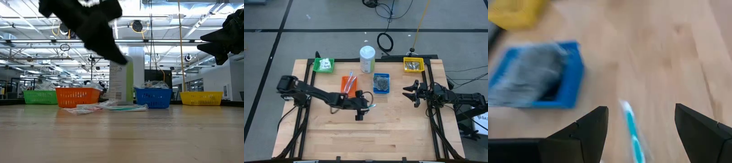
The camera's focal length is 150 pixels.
From the tips of the fingers, how far forward along the approach axis is the teal sachet at 631,129? In inches, please. Round it. Say it as you would aloud.
=> three inches
how to center the jaws on the teal sachet at 631,129? left or right, up or down, how much
In inches, please. Round it. Say it as you would aloud.
=> zero inches to the left, three inches down
